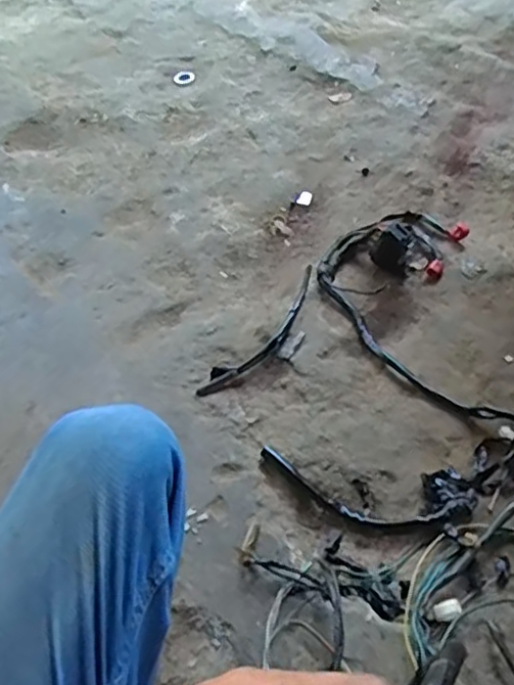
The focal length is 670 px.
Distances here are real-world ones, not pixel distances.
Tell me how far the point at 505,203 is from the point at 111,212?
0.682 m

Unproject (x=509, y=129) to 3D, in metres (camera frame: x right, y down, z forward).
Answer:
(0.477, -0.402, 1.229)

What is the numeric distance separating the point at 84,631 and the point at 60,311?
68.3 centimetres

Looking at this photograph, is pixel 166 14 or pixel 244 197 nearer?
pixel 244 197

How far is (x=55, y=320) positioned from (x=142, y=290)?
13.9 cm

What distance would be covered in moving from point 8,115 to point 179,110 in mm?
358

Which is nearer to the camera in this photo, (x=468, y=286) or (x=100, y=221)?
(x=468, y=286)

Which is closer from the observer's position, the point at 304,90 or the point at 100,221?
the point at 100,221

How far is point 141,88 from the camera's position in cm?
142.4

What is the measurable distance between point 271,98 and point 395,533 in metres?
0.911

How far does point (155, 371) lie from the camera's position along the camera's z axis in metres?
0.965

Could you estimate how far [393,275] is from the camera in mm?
1052

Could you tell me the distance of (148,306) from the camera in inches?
41.30

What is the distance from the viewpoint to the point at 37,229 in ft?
3.862

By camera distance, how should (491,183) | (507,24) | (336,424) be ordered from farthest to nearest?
(507,24) > (491,183) > (336,424)

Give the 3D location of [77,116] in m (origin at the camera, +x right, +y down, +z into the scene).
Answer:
(-0.376, -0.474, 1.390)

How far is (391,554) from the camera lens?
0.804 meters

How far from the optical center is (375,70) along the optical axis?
1.361 meters

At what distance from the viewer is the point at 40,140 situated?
1.349 meters

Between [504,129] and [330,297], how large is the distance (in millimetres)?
526

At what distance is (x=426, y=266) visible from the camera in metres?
1.046

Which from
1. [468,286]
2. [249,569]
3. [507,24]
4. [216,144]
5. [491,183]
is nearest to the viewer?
[249,569]

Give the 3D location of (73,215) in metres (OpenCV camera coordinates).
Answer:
(-0.324, -0.226, 1.185)
